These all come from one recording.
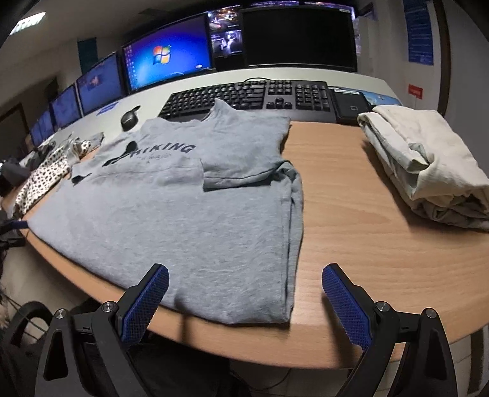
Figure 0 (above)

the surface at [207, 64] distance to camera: 27 inches
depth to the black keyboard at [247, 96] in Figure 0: 17 inches
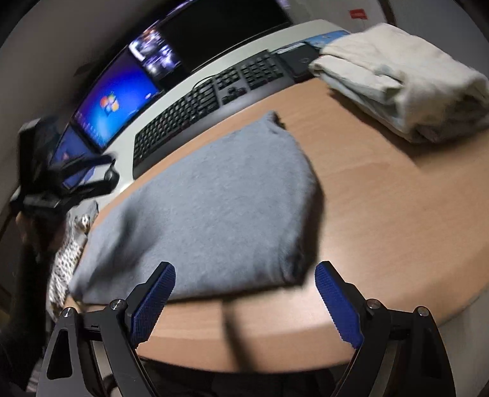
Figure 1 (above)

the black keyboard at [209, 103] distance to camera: 15 inches
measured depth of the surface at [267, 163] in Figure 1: 7 inches
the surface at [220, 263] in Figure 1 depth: 6 inches
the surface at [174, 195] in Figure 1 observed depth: 10 inches
